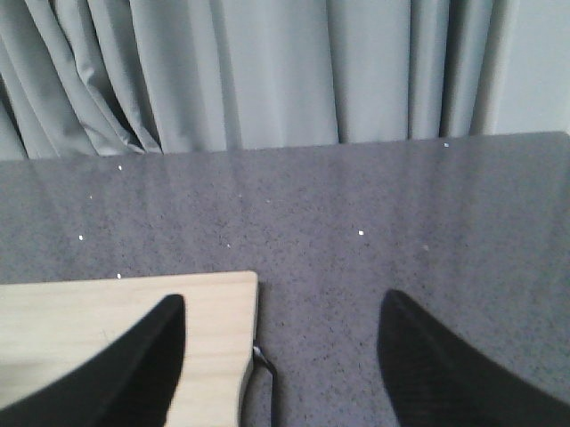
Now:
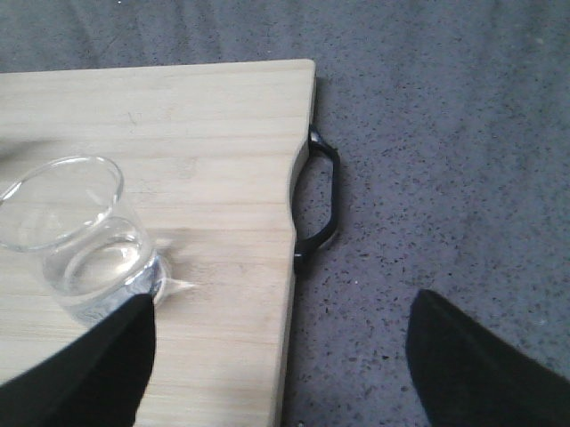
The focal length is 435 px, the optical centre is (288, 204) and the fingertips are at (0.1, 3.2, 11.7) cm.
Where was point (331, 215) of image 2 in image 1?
out of view
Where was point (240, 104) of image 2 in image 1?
[198, 320]
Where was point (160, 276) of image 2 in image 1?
out of view
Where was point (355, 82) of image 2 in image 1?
[290, 287]
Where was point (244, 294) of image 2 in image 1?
out of view
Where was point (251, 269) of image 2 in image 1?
out of view
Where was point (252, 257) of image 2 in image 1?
out of view
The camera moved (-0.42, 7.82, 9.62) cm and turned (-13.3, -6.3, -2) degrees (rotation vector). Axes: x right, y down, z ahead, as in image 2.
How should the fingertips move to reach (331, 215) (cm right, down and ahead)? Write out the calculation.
Match in image 1: out of view, so can't triangulate
Estimated depth ~ 23.1 cm
Right of the camera = (x - centre x) * depth / focal length = (331 - 288) * 23.1 / 435 = 2.3 cm
Down from the camera = (y - centre y) * depth / focal length = (215 - 204) * 23.1 / 435 = 0.6 cm
From the fingertips = (right, down, depth) - fingertips = (2.3, 0.6, 23.1) - (0.1, 3.2, 11.7) = (2.2, -2.6, 11.4) cm
Is that point where the fingertips would close? no
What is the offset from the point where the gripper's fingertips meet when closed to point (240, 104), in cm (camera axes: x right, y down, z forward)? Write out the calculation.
Match in image 1: (198, 320)
Lens distortion: small
Without the rotation = (198, 320) rotated by (13.3, 6.3, 2) degrees = (247, 213)
Parallax in y = 213 - 104 = 109 px
Pixels from centre = 213 - 204 = 9 px
Depth = (focal length * move down - pixels from centre * move ahead) / parallax = (435 * 7.82 - 9 * 9.62) / 109 = (3401.7 - 86.58) / 109 = 3315.12 / 109 = 30.4 cm
Right of the camera = (x - centre x) * depth / focal length = (240 - 288) * 30.4 / 435 = -3.4 cm
Down from the camera = (y - centre y) * depth / focal length = (104 - 204) * 30.4 / 435 = -7.0 cm
From the fingertips = (right, down, depth) - fingertips = (-3.4, -7.0, 30.4) - (0.1, 3.2, 11.7) = (-3.5, -10.2, 18.7) cm
Is that point where the fingertips would close? no
